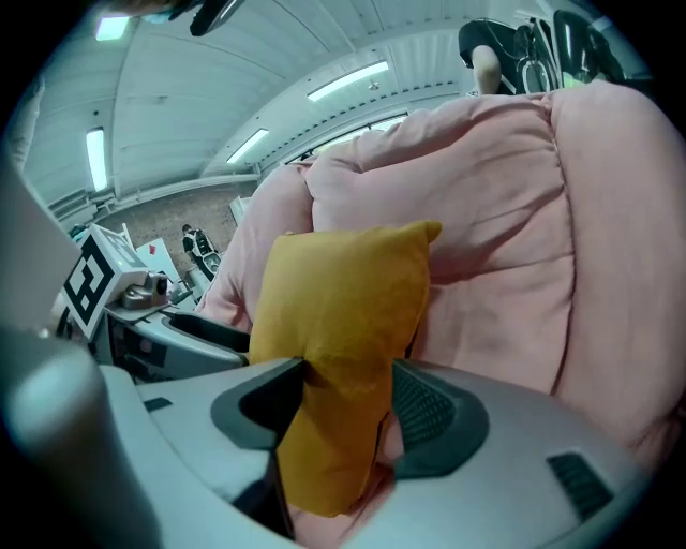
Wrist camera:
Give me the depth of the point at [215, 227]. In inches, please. 127.3 inches
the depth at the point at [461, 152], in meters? 0.114 meters
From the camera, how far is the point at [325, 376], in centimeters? 9.3 centimeters
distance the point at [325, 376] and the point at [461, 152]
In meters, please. 0.224 meters
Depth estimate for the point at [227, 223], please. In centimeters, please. 347.8 centimeters
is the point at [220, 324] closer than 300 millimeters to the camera Yes
